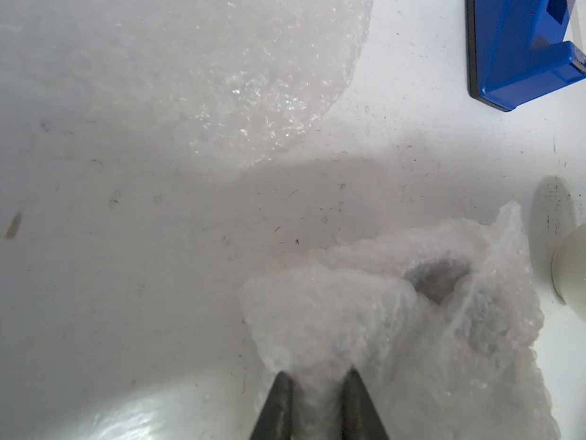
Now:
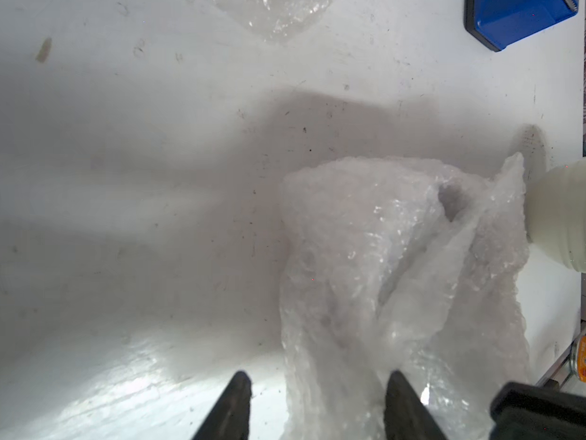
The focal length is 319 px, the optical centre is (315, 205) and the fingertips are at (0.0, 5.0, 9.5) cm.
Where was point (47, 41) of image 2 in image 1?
[17, 216]
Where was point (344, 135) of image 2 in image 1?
[341, 237]
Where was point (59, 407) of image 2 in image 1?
out of view
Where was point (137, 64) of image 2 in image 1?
[112, 217]
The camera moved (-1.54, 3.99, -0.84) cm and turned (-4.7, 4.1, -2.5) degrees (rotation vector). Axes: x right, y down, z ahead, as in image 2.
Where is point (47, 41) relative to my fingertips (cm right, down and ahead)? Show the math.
In image 1: (17, 216)
Lens distortion: small, but non-square pixels can throw off triangulation
Estimated depth: about 10.1 cm
Right of the camera: about -8.5 cm
Down from the camera: about -4.9 cm
From the fingertips = (right, down, depth) - fingertips = (-8.5, -4.9, 10.1) - (0.0, 5.0, 9.5) = (-8.5, -9.9, 0.6) cm
Between the fingers? no
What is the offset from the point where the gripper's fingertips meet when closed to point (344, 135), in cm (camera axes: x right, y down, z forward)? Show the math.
In image 1: (341, 237)
Lens distortion: small, but non-square pixels can throw off triangulation
Estimated depth: about 18.4 cm
Right of the camera: about 1.7 cm
Down from the camera: about -3.8 cm
From the fingertips = (right, down, depth) - fingertips = (1.7, -3.8, 18.4) - (0.0, 5.0, 9.5) = (1.7, -8.8, 8.9) cm
Between the fingers? no
